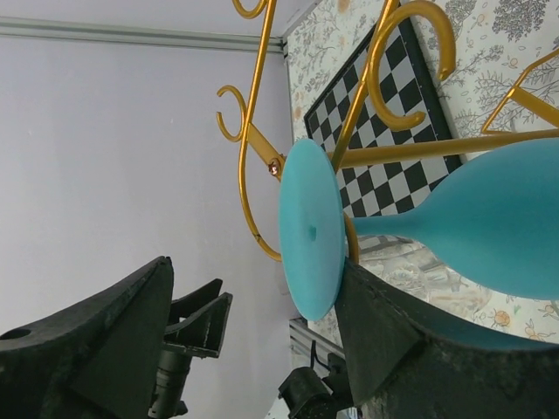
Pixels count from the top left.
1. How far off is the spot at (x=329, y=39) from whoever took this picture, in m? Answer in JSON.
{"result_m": 0.745}
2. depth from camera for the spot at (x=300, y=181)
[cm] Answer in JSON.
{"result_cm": 15.8}
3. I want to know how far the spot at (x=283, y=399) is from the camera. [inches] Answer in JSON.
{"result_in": 26.9}
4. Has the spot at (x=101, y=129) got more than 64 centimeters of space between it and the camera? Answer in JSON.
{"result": true}
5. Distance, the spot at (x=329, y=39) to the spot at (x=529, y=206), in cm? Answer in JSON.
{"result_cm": 67.6}
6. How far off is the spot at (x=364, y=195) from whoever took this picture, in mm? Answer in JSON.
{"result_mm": 644}
